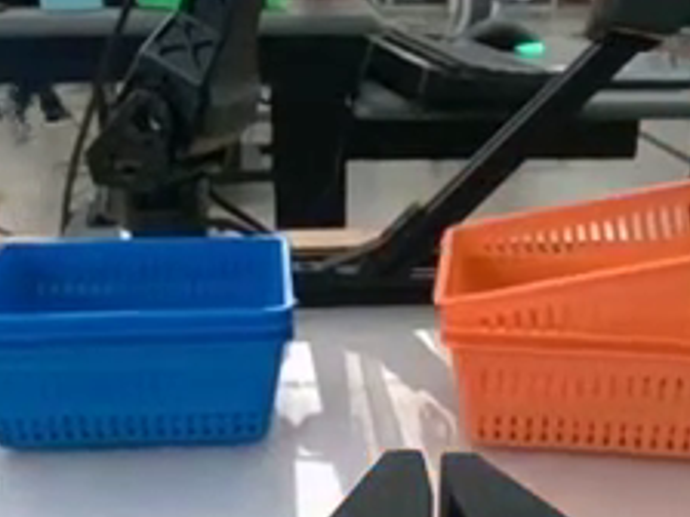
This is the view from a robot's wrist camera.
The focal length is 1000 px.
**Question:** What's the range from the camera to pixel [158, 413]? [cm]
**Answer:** 44.6

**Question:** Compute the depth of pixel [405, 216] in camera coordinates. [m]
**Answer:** 0.634

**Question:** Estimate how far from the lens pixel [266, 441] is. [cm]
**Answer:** 46.6

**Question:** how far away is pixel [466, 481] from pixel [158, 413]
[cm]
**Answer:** 36.7

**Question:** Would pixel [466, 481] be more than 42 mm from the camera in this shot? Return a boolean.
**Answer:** True

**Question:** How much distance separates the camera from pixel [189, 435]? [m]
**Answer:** 0.454

